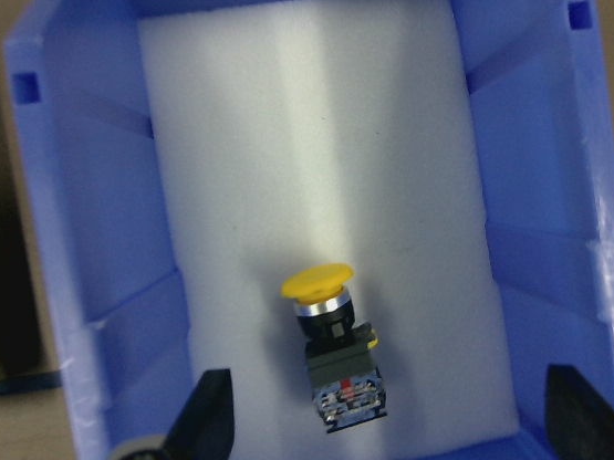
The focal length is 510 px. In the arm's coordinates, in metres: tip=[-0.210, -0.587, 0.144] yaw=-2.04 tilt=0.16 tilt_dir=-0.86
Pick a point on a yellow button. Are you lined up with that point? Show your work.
Yellow button: at (318, 283)
Where the gripper would land: (356, 311)
Offset right in the picture ≈ -0.021 m
Offset up in the picture ≈ 0.020 m
Picture right, in the arm's axes = (cos(yaw), sin(yaw)) = (cos(-2.04), sin(-2.04)) = (-0.452, -0.892)
Picture up, in the arm's axes = (-sin(yaw), cos(yaw)) = (0.892, -0.452)
Move = offset right × picture right + offset up × picture up = -0.021 × (-0.452, -0.892) + 0.020 × (0.892, -0.452) = (0.027, 0.010) m
Goal = tip + move = (-0.210, -0.587) + (0.027, 0.010) = (-0.183, -0.577) m
Length of the move = √(0.027² + 0.010²) = 0.029 m
Lined up (within 0.02 m)? 0.029 ≥ 0.02, so no
